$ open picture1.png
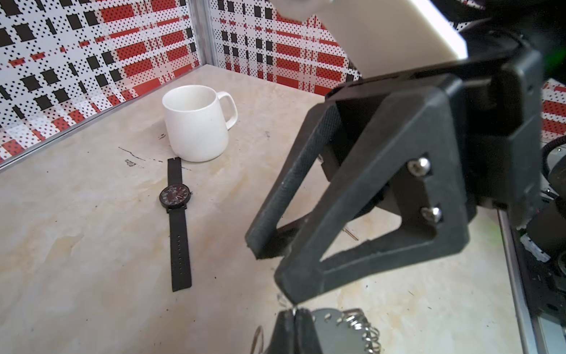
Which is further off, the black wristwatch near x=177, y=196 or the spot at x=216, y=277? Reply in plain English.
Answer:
The black wristwatch near x=177, y=196 is the farther one.
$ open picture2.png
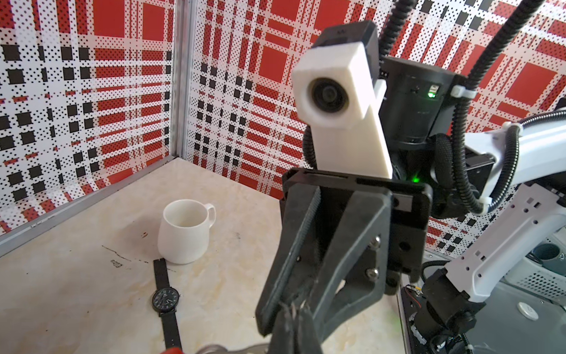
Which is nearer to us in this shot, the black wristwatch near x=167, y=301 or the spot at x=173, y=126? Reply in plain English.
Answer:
The black wristwatch near x=167, y=301 is in front.
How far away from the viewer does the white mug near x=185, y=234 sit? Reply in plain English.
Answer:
Approximately 44.5cm.
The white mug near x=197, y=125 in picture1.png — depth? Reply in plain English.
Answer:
About 36.9cm.
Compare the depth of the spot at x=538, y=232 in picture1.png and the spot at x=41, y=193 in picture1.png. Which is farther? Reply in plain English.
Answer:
The spot at x=41, y=193 in picture1.png is farther.
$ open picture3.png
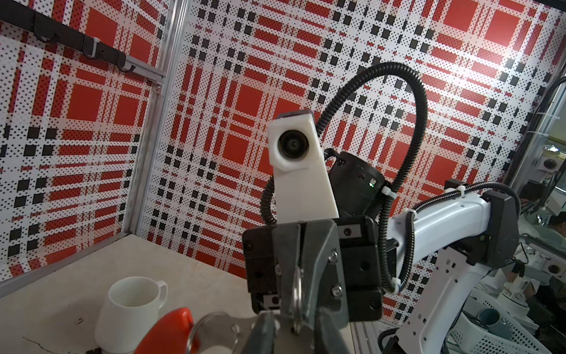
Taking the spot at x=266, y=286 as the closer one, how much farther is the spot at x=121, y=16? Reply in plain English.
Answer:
Close to 37.6cm.
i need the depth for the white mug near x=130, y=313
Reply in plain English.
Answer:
About 40.8cm.
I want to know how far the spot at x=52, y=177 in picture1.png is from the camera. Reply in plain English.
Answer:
38.3cm or so.
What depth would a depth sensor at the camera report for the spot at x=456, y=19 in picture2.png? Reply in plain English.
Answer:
I'd estimate 52.2cm.
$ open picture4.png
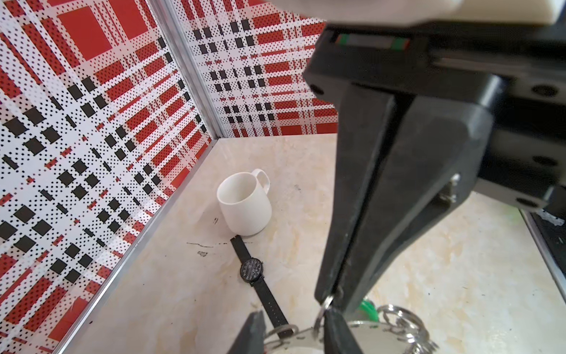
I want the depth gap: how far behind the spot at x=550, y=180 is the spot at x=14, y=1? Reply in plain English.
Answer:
30.5cm farther.
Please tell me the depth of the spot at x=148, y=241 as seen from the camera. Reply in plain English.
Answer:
Somewhere near 55.8cm.
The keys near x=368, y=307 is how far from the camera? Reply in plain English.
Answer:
It's roughly 10.4cm from the lens.
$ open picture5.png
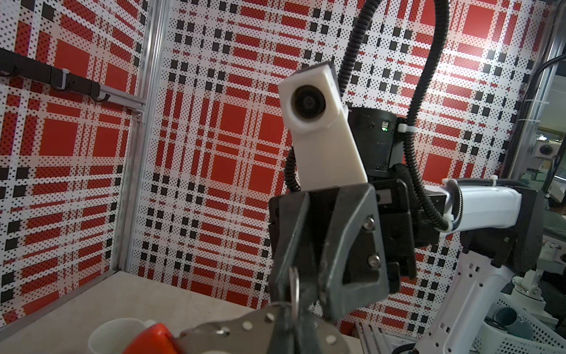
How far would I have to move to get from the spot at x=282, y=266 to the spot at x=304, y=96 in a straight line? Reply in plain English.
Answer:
Around 10.0cm.
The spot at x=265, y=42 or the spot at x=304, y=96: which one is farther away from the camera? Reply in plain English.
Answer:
The spot at x=265, y=42.
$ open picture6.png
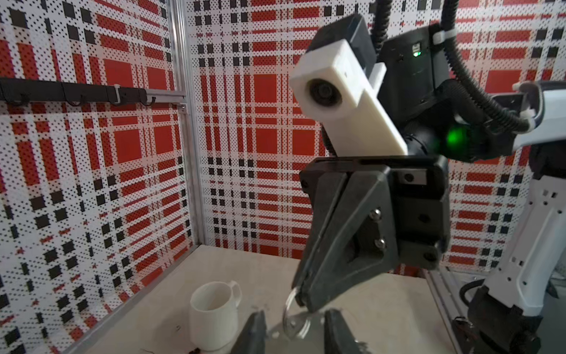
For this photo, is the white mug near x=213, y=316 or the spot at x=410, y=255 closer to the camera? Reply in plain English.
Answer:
That's the spot at x=410, y=255.
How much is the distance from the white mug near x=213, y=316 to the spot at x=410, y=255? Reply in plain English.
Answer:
Estimated: 40.9cm.
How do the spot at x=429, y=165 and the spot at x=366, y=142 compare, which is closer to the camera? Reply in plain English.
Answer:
It looks like the spot at x=429, y=165 is nearer.
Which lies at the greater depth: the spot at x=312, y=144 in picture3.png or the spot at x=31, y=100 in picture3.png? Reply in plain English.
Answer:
The farther one is the spot at x=31, y=100 in picture3.png.
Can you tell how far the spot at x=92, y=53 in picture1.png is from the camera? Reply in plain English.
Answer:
Roughly 51.3cm.
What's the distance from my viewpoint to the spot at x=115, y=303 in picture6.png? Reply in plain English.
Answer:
The spot at x=115, y=303 in picture6.png sits about 60.6cm away.
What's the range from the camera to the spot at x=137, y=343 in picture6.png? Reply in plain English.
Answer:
49.1cm.
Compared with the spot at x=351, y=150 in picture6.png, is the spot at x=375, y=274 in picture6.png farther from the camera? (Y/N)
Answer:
N
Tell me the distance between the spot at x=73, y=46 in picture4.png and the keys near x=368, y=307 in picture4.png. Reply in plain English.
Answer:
It comes to 61.4cm.
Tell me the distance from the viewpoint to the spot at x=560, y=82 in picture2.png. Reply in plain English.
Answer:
I'd say 51.6cm.
